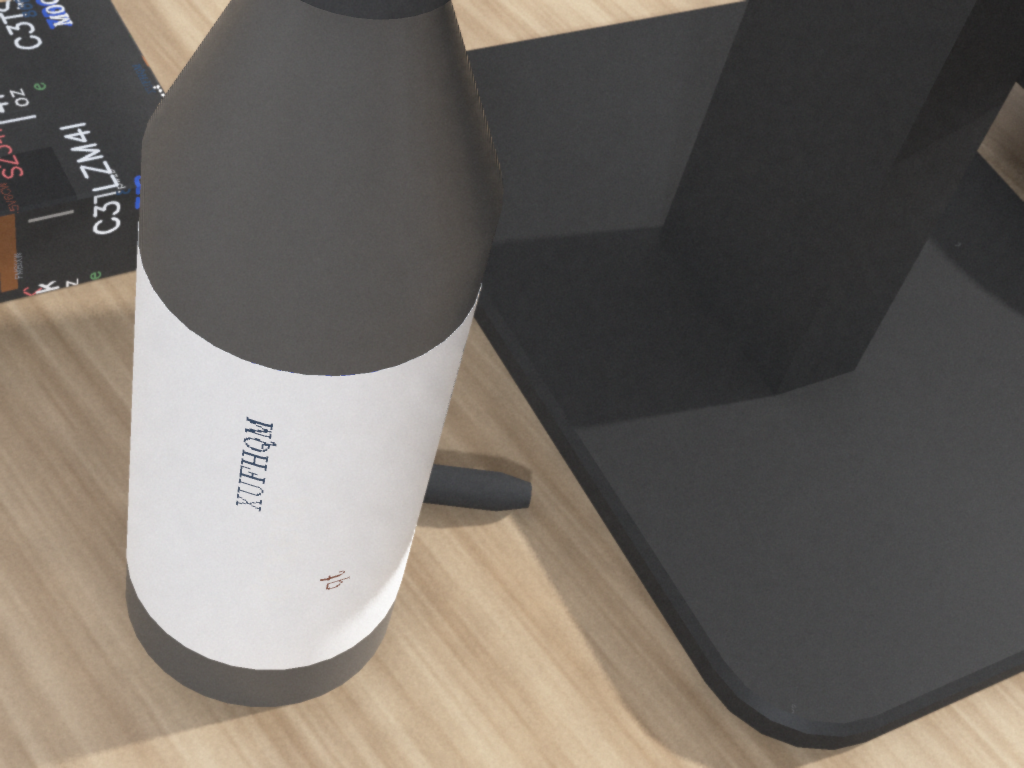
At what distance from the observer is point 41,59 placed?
384 mm

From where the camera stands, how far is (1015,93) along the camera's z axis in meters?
0.507

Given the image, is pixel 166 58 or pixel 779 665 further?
pixel 166 58

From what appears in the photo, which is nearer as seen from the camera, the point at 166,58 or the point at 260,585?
the point at 260,585

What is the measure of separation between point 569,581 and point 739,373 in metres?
0.073

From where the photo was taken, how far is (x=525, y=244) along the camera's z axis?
40.5cm

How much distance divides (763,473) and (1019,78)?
0.104 m

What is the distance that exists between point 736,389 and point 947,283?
78 millimetres

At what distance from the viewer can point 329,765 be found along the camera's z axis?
31.6 cm

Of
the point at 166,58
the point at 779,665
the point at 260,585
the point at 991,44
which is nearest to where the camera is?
the point at 260,585

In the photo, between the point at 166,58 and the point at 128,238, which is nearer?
the point at 128,238

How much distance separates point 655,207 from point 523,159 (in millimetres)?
37

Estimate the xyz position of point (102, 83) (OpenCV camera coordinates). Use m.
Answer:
(-0.097, -0.071, 0.383)

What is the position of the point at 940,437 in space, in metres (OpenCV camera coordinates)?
(0.104, 0.013, 0.391)

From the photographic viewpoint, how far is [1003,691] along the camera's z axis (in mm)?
359

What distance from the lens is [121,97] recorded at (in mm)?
382

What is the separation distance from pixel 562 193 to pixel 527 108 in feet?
0.108

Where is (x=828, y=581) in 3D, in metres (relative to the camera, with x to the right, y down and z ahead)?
(0.070, 0.044, 0.356)

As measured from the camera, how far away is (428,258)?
23.4cm

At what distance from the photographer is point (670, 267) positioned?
410 mm

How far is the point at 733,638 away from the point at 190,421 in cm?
13.7

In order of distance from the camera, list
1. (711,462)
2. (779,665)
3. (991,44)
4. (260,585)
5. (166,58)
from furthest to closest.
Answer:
(166,58) → (711,462) → (779,665) → (991,44) → (260,585)

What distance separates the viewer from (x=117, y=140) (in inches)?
14.66
